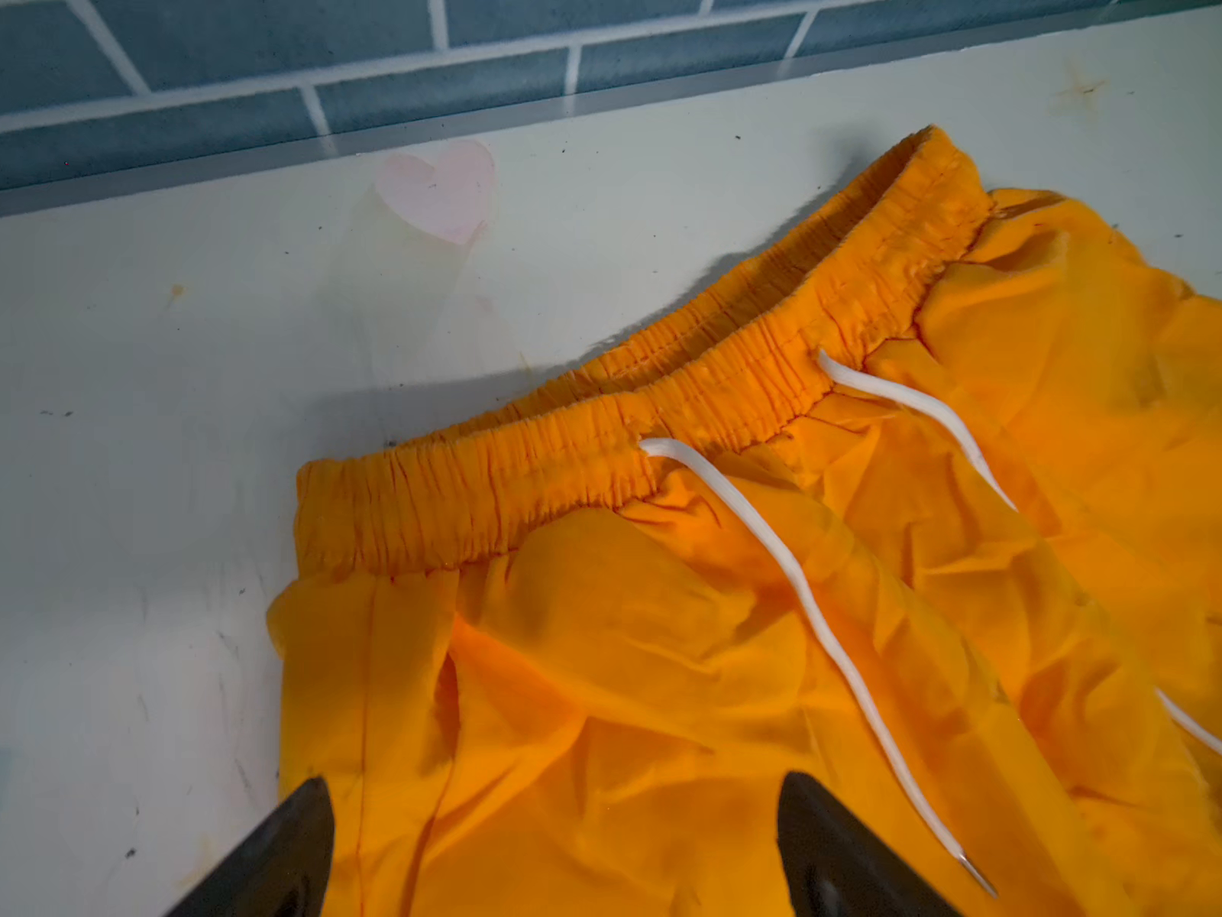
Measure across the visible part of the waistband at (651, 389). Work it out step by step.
True size ≈ 30.9 cm
Edge pixels: (306, 578), (992, 205)
Size in the image = √((992 − 306)² + (578 − 205)²) = 781 px
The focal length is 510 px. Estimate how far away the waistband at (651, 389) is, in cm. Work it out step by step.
Distance from the camera = focal length × true size / size in the image = 510 × 30.9 / 781 = 20.2 cm
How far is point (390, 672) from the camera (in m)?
0.153
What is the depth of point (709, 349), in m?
0.207
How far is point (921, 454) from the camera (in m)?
0.196
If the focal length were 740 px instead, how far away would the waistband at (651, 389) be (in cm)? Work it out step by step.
Distance from the camera = focal length × true size / size in the image = 740 × 30.9 / 781 = 29.3 cm
